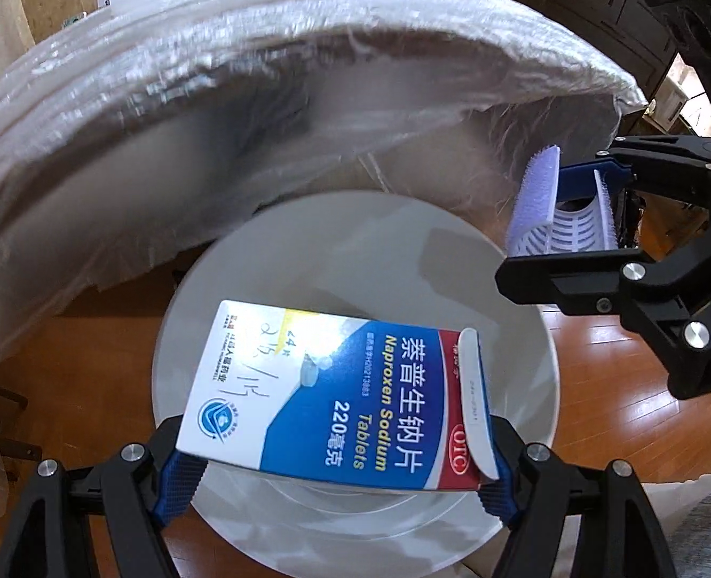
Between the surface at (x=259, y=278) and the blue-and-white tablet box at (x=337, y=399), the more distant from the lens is the surface at (x=259, y=278).
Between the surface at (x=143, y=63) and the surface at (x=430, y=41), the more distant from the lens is the surface at (x=430, y=41).
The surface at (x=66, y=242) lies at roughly 7 centimetres from the camera.
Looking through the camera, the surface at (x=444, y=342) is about 8 centimetres away.
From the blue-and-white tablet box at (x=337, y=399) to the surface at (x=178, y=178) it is 7 centimetres.
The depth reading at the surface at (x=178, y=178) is 8 centimetres.
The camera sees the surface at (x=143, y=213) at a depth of 8 centimetres.
